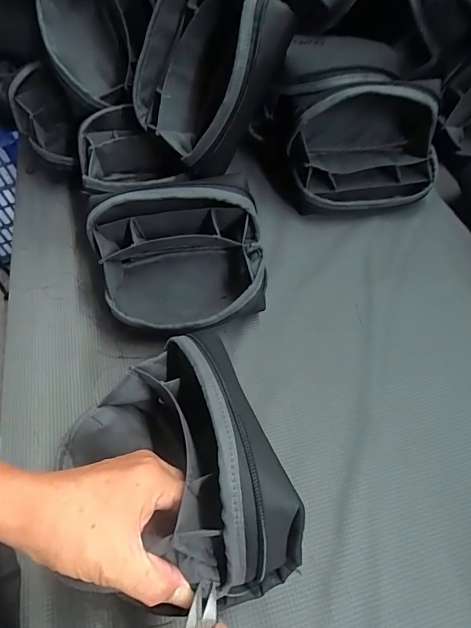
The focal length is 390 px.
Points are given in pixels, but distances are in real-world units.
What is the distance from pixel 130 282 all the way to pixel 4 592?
27.9cm

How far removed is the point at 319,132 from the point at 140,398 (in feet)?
1.238

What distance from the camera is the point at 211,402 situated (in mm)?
233

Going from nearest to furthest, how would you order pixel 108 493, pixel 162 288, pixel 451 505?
pixel 108 493 → pixel 451 505 → pixel 162 288

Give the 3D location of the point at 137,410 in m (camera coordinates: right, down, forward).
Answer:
(-0.082, 0.081, 0.325)

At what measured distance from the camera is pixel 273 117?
460 millimetres

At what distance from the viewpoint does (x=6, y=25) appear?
54.5 centimetres

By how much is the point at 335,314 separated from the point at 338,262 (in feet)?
0.231

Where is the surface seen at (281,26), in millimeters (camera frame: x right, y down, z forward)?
(38, -236, 319)

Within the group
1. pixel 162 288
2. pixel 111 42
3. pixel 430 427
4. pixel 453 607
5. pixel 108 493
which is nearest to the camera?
pixel 108 493

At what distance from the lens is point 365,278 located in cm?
45.4

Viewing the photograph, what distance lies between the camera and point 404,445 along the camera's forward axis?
36.1 cm

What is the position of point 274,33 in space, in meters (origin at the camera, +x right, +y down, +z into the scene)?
(0.032, -0.233, 0.323)

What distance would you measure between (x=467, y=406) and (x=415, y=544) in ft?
0.475

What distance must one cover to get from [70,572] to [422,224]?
487mm

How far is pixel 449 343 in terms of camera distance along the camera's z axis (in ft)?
1.383

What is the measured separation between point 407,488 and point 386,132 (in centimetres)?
39.4

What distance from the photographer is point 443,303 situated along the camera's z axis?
0.445 metres

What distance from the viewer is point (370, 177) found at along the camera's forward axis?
0.468 metres

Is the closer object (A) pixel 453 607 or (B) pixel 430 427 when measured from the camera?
(A) pixel 453 607

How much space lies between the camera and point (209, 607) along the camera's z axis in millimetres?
216

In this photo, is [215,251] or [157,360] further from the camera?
[215,251]
